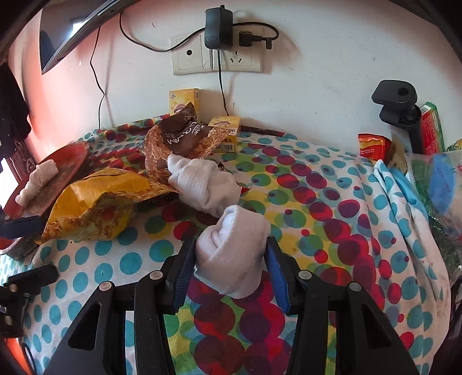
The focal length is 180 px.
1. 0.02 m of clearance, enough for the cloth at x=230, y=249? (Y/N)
N.
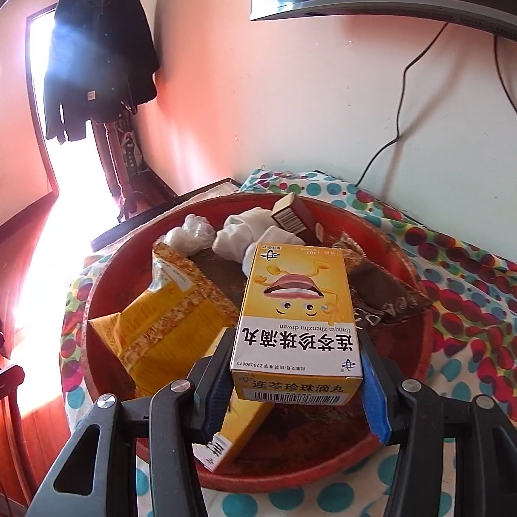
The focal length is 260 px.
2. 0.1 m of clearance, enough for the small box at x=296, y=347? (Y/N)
Y.
